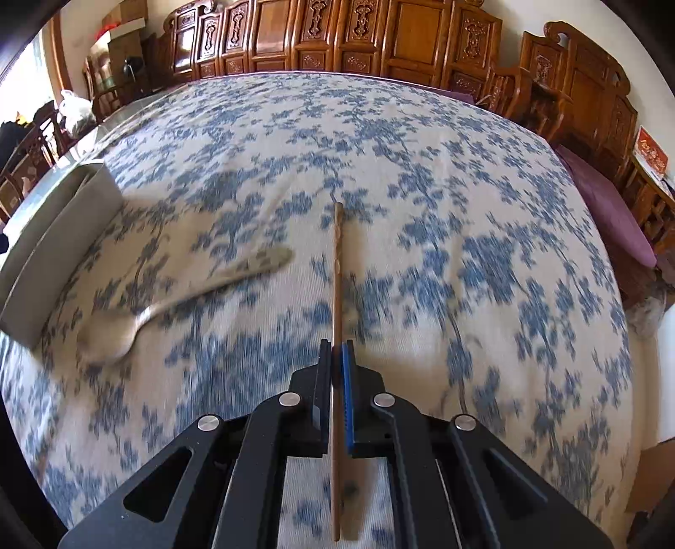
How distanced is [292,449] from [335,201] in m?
0.168

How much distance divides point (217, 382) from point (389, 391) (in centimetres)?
8.8

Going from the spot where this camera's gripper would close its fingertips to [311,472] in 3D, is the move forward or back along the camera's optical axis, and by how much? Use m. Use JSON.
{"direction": "back", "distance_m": 0.033}

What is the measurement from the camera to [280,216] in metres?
0.180

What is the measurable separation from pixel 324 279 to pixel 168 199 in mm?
174

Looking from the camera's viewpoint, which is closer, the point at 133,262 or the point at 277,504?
the point at 277,504

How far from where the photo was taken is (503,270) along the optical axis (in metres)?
0.159

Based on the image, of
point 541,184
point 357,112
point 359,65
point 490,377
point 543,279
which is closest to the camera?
point 490,377

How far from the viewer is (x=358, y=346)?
0.131 meters

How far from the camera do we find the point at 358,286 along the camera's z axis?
150mm

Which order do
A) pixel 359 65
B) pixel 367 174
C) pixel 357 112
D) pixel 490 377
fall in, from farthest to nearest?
1. pixel 359 65
2. pixel 357 112
3. pixel 367 174
4. pixel 490 377

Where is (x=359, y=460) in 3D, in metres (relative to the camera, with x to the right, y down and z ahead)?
(0.011, 0.080, 0.100)

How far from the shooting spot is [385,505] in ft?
0.284

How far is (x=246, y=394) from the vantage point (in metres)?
0.115

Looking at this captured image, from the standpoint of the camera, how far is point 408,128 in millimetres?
275

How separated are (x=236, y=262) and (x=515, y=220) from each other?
23.4 cm

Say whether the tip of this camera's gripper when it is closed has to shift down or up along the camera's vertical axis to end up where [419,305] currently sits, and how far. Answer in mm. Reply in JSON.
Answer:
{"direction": "up", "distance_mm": 25}

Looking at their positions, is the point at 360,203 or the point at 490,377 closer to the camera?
the point at 490,377

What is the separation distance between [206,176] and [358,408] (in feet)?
0.781

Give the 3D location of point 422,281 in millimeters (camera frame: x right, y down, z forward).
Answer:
(53, -2, 153)

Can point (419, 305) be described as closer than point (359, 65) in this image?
Yes

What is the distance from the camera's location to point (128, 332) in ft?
0.418

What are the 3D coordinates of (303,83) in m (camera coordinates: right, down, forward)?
(-0.063, -0.393, 0.393)

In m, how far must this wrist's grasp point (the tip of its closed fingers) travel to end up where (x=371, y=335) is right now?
0.021

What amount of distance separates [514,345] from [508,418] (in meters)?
0.045

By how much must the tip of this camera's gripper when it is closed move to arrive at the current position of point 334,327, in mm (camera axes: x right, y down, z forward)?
(-2, -15, 4)

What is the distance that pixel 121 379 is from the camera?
0.365ft
